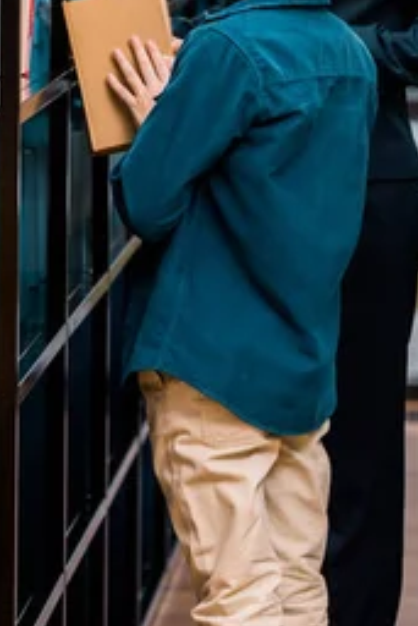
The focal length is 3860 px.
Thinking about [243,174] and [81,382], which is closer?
[243,174]

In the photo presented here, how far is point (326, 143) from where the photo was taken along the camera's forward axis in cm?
437

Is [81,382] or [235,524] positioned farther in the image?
[81,382]

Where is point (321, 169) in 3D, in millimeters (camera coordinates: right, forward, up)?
(128, 4382, 162)

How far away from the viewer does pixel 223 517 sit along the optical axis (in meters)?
4.55

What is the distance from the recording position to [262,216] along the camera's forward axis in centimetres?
437

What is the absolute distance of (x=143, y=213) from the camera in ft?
14.2

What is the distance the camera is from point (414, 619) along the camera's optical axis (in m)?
6.90

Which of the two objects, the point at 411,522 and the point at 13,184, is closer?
the point at 13,184

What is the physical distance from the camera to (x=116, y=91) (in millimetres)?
4518

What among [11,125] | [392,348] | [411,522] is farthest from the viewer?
[411,522]

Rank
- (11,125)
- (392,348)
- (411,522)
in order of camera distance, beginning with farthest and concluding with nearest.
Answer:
1. (411,522)
2. (392,348)
3. (11,125)

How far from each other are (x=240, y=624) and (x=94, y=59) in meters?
0.69

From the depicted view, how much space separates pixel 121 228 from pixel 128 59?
1.56 meters

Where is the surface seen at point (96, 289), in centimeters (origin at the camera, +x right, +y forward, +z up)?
(-16, 545, 3)

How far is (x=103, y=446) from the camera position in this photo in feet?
18.6

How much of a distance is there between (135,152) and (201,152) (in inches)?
3.3

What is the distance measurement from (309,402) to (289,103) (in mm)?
399

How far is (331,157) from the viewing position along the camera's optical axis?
4.38 m

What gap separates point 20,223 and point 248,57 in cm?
37

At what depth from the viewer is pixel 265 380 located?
4.46 meters

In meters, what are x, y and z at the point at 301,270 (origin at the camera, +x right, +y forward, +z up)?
(0.11, 4.41, 0.05)

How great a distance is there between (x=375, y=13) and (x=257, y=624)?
2.70ft
